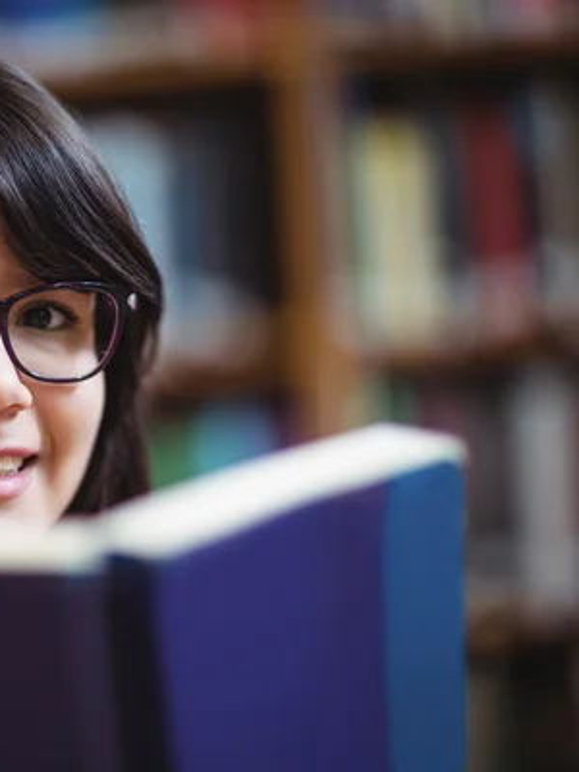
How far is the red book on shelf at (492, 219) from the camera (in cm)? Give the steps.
Edge pixels: (487, 105), (508, 331)
True size ~ 14.8 cm
Size in the image = sqrt((508 - 487)**2 + (331 - 105)**2) = 227 px
Focal length ~ 2470 px
Distance from the camera = focal length * true size / size in the image = 2470 * 14.8 / 227 = 161.0 cm
